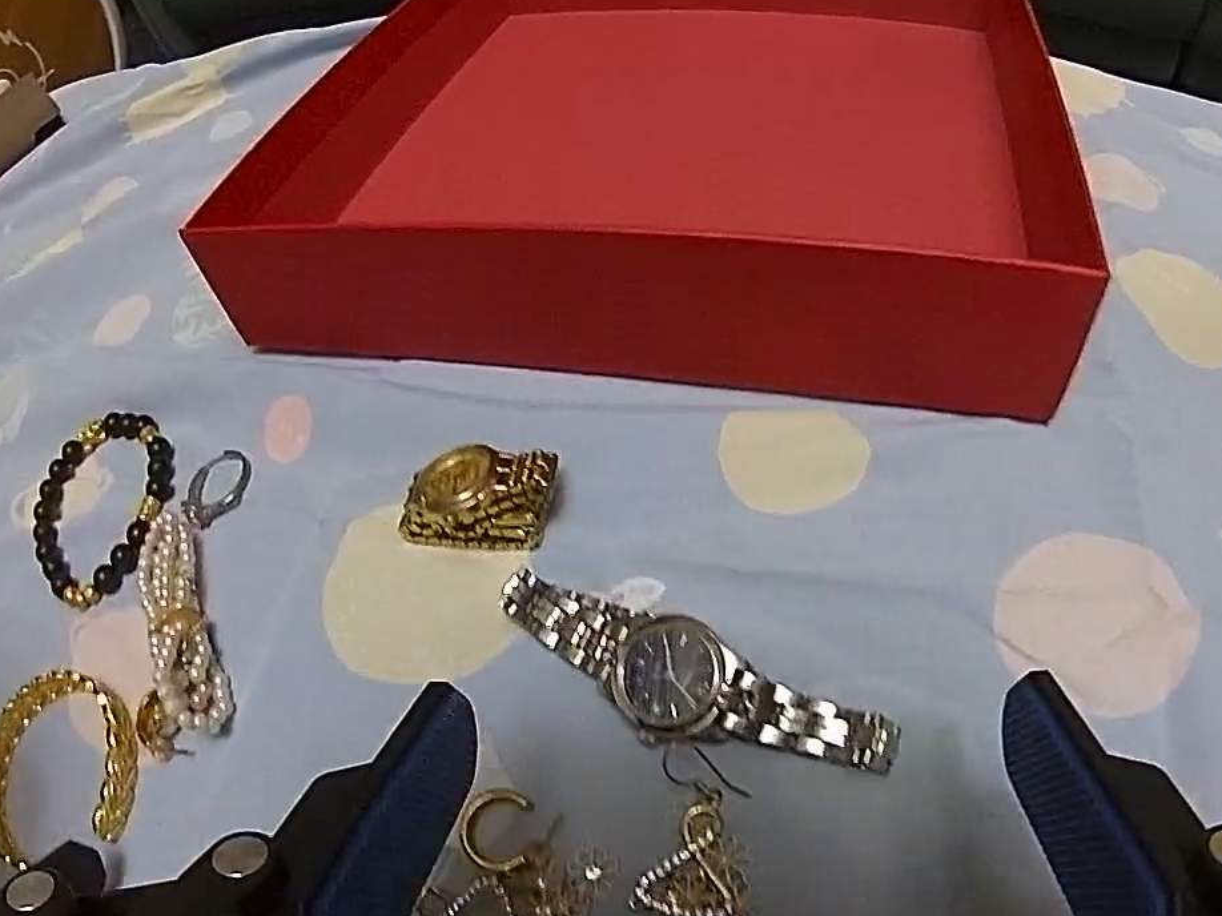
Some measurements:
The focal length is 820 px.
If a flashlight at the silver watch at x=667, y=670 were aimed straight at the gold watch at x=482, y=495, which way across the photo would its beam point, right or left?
Left
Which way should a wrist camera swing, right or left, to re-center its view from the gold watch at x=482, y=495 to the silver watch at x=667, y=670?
Right
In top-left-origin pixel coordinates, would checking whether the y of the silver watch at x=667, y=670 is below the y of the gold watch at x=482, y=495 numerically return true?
No
